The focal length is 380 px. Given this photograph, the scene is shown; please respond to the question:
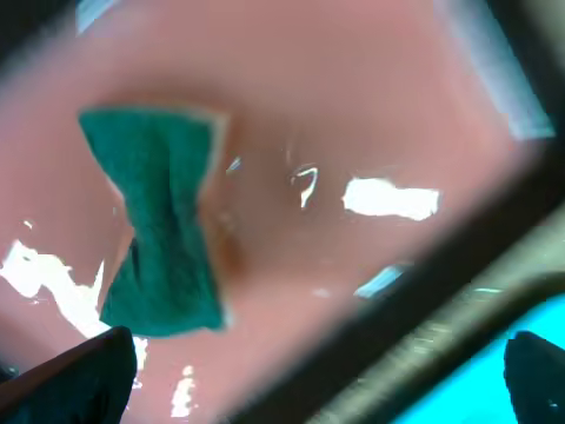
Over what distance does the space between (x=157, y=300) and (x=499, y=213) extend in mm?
163

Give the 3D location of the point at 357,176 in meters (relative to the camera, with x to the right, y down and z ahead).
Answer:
(0.034, -0.016, 0.169)

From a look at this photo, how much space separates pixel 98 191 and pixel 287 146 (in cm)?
8.0

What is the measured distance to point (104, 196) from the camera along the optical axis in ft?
0.54

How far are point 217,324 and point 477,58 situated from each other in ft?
0.55

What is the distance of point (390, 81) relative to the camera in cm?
16.0

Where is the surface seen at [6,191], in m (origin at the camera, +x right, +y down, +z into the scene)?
(-0.109, -0.008, 0.162)

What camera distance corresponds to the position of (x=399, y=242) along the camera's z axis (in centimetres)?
17.8

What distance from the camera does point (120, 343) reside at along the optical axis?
0.306 ft

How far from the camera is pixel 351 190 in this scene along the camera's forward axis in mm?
171

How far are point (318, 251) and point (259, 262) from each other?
0.03 metres

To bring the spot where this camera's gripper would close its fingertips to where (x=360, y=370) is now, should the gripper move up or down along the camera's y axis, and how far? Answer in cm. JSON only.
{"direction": "down", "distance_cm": 5.0}

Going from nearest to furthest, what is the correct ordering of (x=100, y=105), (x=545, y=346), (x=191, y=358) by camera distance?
1. (x=545, y=346)
2. (x=100, y=105)
3. (x=191, y=358)

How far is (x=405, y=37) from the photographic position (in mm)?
155

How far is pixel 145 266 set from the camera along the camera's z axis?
161 mm

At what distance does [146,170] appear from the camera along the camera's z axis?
14.7 centimetres

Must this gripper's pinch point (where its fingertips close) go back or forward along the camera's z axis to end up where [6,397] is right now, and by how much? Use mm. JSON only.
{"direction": "back", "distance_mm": 30}

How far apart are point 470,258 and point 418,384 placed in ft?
0.26

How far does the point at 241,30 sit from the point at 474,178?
121mm

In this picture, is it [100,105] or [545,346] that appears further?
[100,105]

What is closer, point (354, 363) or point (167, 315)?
point (167, 315)

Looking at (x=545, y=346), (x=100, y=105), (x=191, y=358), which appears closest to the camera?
(x=545, y=346)

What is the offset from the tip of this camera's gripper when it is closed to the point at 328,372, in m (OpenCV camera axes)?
(0.016, 0.050, 0.102)

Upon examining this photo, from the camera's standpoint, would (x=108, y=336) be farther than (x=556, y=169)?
No

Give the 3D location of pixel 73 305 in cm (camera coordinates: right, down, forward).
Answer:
(-9.1, 4.1, 17.6)

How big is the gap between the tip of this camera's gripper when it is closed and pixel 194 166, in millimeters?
86

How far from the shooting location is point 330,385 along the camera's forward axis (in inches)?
7.87
